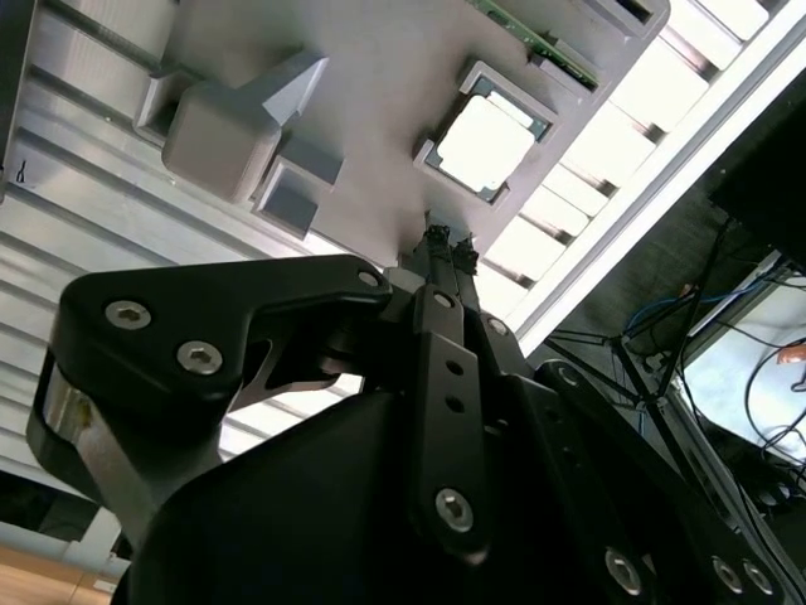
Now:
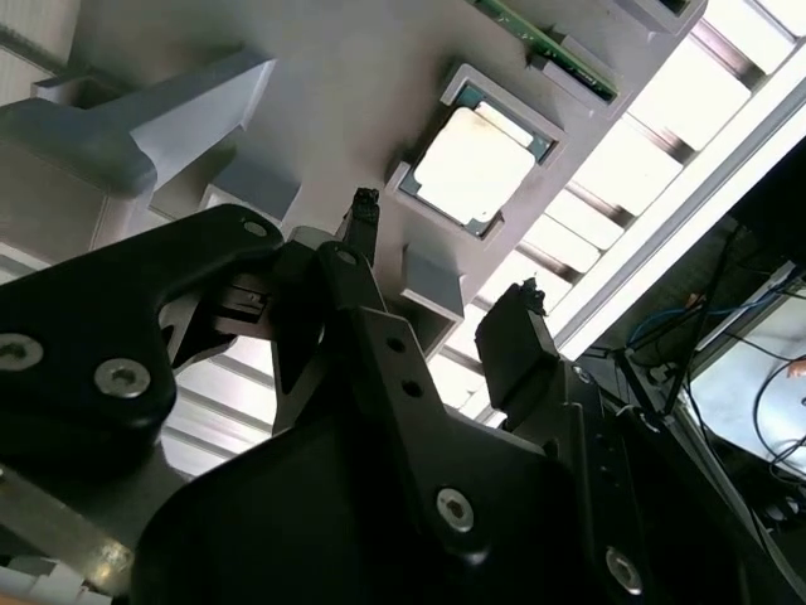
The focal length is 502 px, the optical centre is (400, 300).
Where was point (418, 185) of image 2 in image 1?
[440, 159]
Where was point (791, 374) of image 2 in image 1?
[781, 361]
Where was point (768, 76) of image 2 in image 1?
[722, 71]
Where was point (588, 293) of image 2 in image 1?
[578, 255]
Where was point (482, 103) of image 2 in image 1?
[493, 93]
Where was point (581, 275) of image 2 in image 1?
[573, 238]
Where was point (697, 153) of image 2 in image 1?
[666, 134]
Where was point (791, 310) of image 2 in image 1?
[780, 299]
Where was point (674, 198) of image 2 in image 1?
[649, 172]
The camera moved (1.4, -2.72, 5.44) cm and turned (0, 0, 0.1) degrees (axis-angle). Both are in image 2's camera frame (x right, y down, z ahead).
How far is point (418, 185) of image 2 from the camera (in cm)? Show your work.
In image 1: (440, 159)
Lens distortion: small
With the camera's turn undone = (440, 159) rotated by (0, 0, -0.1) degrees = (440, 159)
Shift in y = 159 − 185 = -26 px
Pixels from centre = 159 − 300 = -141 px
Depth = (focal length × move down − pixels from centre × move ahead) ÷ shift = (502 × (-2.72) − (-141) × 5.44) ÷ (-26) = (-1365.44 − (-767.04)) ÷ (-26) = -598.4 ÷ (-26) = 23.0 cm
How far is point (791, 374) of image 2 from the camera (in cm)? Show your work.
In image 1: (781, 361)
Lens distortion: small
With the camera's turn undone = (781, 361) rotated by (0, 0, -0.1) degrees = (781, 360)
Shift in y = 360 − 374 = -14 px
Pixels from centre = 360 − 300 = 60 px
Depth = (focal length × move down − pixels from centre × move ahead) ÷ shift = (502 × (-2.72) − 60 × 5.44) ÷ (-14) = (-1365.44 − 326.4) ÷ (-14) = -1691.84 ÷ (-14) = 120.8 cm
